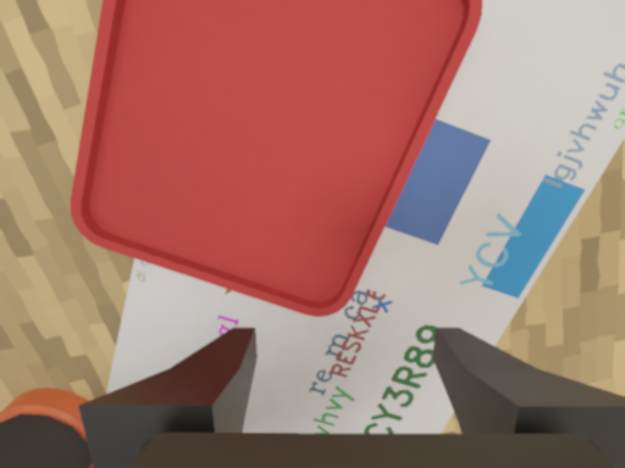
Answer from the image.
Less than 50 centimetres from the camera: is that where the tray near x=261, y=135 is?
Yes
Let me know the depth of pixel x=77, y=206.
24.1 centimetres or so.
Q: distance between the tray near x=261, y=135 and pixel x=296, y=174?
~3.2 centimetres
Relative to pixel x=296, y=174, how far back does pixel x=613, y=361 sit?
Roughly 5.3 centimetres farther from the camera.
Compute the depth of pixel x=361, y=166 in camera coordinates.
Around 24.1 centimetres.
